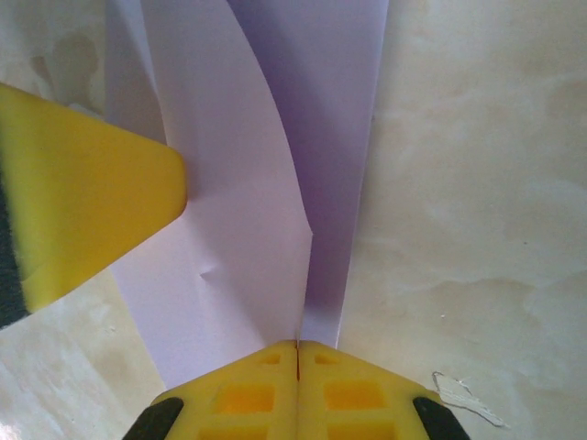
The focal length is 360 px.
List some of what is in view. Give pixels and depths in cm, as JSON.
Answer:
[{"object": "small dimple", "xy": [207, 270], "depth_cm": 10.9}]

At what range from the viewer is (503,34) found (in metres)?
0.07

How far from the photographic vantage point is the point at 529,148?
2.73 inches

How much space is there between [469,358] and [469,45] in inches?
2.64

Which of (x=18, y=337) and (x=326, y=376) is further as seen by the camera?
(x=18, y=337)

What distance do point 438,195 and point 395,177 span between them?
1.0 centimetres

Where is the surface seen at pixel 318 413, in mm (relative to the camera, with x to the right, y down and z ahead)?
(4, 32, 60)

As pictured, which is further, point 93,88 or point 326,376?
point 93,88

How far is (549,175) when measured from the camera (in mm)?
69

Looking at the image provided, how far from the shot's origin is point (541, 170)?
6.9cm

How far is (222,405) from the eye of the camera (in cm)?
6.9

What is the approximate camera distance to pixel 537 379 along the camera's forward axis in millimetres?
75

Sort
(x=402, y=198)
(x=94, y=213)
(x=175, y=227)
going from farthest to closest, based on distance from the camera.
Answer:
1. (x=175, y=227)
2. (x=402, y=198)
3. (x=94, y=213)

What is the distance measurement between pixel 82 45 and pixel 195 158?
67 millimetres

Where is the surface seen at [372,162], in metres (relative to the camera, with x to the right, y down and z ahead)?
(0.018, -0.014, 0.084)

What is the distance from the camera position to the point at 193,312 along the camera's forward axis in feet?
0.38

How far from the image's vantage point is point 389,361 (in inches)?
3.56

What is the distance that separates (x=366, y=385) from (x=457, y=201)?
0.04 m
